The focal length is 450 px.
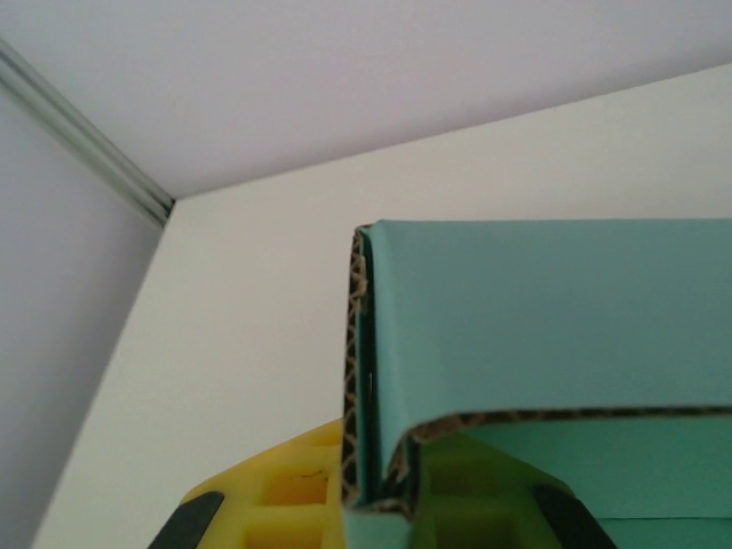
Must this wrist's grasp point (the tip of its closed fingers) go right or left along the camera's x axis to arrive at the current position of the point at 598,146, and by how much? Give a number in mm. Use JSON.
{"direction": "right", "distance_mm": 223}

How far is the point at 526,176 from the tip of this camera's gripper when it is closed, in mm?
396

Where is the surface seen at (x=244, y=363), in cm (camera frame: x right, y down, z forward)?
(-11.2, 8.4, 42.4)

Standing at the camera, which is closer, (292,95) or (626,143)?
(626,143)

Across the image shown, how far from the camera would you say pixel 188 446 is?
15.55 inches

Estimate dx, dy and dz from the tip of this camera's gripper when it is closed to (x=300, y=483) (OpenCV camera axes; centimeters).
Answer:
(-1.2, -0.1, -2.1)

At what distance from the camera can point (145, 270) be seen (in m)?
0.590

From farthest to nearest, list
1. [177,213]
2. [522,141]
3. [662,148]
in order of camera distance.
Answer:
[177,213] > [522,141] > [662,148]

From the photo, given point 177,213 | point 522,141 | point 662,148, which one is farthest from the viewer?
point 177,213

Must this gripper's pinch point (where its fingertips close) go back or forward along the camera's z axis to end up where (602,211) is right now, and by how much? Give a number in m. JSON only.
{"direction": "forward", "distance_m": 0.291}

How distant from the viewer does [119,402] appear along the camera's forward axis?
0.450 meters

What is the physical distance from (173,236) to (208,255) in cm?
8.0

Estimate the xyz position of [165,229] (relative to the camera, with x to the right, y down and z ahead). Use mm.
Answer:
(-277, -63, 627)

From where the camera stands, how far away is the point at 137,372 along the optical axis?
464 millimetres

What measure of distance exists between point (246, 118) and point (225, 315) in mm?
235

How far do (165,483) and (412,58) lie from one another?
0.475 meters

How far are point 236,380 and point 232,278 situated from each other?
124 millimetres

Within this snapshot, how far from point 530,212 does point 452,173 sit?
9.7 centimetres

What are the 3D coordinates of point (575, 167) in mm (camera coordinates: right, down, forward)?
(200, -100, 418)

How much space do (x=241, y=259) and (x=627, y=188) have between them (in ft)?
1.278

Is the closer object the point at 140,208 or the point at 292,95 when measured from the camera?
the point at 292,95

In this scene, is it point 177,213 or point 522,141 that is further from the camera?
point 177,213

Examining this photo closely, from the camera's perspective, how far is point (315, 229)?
491 millimetres

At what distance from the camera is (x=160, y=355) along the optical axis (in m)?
0.467

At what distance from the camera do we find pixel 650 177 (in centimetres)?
38.6

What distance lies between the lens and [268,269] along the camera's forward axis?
1.580 feet

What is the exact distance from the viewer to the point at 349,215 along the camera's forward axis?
0.485 metres
